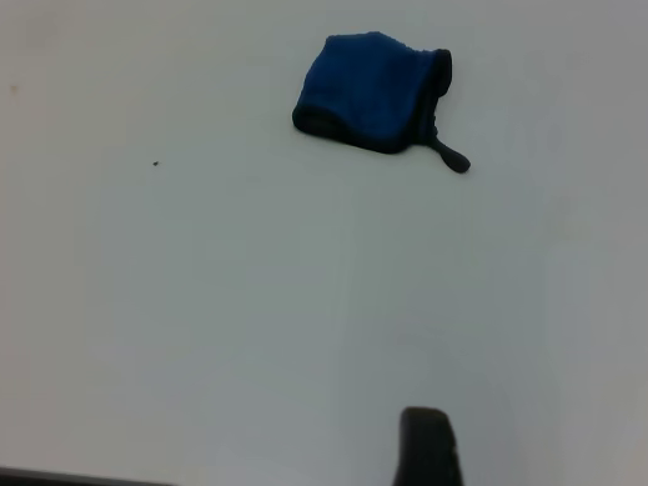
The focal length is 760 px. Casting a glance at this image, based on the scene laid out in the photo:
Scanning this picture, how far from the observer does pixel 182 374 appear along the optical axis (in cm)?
49.3

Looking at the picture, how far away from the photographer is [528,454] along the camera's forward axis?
0.466 metres

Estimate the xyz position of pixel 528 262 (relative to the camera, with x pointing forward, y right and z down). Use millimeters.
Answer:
(538, 144, 14)

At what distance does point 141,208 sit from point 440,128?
0.788ft

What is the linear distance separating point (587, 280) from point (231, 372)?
253 mm

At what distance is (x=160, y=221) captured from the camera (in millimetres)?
557

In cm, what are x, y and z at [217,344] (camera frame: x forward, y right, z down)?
(50.5, -7.1, 6.8)

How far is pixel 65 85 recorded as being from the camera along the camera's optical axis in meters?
0.628

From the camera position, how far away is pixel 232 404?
0.482 metres

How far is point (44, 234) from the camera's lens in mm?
550

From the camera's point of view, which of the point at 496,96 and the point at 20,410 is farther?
the point at 496,96

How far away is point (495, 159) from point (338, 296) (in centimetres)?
17.1

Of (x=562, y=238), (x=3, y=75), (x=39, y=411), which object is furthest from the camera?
(x=3, y=75)

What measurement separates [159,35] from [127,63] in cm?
4.0

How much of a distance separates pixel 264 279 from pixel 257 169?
0.321 feet

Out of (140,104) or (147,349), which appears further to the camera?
(140,104)

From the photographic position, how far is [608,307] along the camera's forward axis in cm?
52.0

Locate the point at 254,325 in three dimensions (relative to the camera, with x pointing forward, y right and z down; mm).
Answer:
(512, -47, 56)

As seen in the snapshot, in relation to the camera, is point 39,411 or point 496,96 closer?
point 39,411

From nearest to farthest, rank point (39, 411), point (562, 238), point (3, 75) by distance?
point (39, 411) < point (562, 238) < point (3, 75)

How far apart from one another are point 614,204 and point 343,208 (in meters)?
0.200

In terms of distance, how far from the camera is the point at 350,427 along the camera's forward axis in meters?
0.474

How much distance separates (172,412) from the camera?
1.572 ft
